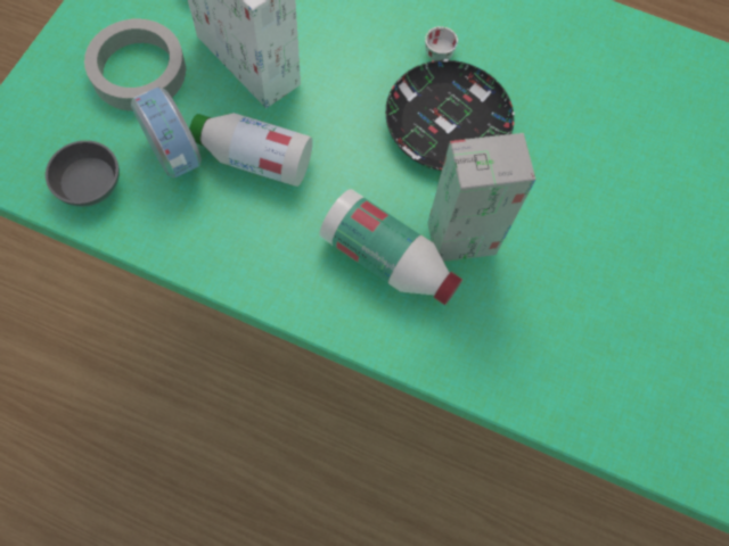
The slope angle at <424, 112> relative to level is 0 deg.
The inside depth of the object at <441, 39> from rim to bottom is 16 mm.
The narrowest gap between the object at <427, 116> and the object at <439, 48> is 9 mm.
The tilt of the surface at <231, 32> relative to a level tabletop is 90 deg.
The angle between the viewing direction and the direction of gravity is 21 deg.
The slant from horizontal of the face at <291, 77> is 90 deg.
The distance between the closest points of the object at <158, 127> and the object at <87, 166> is 36 mm.
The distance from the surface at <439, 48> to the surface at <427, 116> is 91 mm.
